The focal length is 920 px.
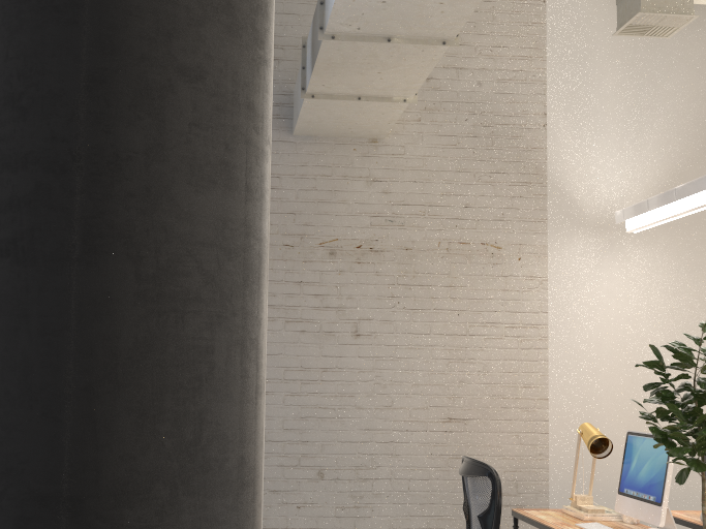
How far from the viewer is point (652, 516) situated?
4.34 meters

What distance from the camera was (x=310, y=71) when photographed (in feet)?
15.6

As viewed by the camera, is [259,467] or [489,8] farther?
[489,8]

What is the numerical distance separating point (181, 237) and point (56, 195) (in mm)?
172

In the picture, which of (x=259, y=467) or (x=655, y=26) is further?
(x=655, y=26)

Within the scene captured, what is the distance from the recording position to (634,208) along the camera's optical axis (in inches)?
217

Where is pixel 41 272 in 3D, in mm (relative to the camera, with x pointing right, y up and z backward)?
(-403, -10, -1165)

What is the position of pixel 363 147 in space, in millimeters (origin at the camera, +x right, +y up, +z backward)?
(64, 753, -5925)

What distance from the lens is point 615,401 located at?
19.6 feet

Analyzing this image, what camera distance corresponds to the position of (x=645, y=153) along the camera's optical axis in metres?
6.20

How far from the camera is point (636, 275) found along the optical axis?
6.09m

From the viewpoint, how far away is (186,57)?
1261 millimetres

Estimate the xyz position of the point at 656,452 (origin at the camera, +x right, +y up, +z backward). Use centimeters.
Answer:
(144, -89, -444)

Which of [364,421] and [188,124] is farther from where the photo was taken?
[364,421]

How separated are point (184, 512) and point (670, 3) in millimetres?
3294

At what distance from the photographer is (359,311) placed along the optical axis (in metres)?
5.79

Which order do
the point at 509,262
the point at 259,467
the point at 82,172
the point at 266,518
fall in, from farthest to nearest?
the point at 509,262 → the point at 266,518 → the point at 259,467 → the point at 82,172

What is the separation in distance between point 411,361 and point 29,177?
4.75 meters

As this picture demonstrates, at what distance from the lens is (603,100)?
6.20 metres

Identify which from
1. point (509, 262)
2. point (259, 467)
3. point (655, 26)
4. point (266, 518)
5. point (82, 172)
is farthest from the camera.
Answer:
point (509, 262)

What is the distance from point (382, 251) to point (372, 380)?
0.82m

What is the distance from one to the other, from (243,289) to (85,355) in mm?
257

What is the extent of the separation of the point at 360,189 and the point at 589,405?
201 cm
